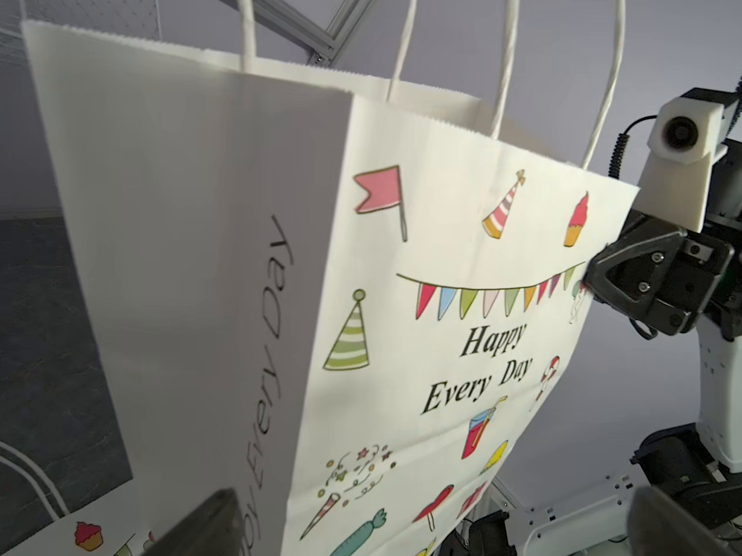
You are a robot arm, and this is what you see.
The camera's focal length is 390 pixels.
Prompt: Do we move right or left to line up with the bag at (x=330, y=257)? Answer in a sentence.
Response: From the hand's current position, the bag at (x=330, y=257) is to the left.

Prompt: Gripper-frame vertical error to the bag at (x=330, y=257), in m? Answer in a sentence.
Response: In the tool frame, the vertical correction needed to align with the bag at (x=330, y=257) is 0.053 meters up.

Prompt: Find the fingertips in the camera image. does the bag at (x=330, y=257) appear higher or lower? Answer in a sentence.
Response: The bag at (x=330, y=257) is higher in the camera image.

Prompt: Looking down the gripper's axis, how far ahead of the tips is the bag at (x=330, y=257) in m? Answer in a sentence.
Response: The forward distance from the fingertips along the approach axis to the bag at (x=330, y=257) is 0.021 meters.

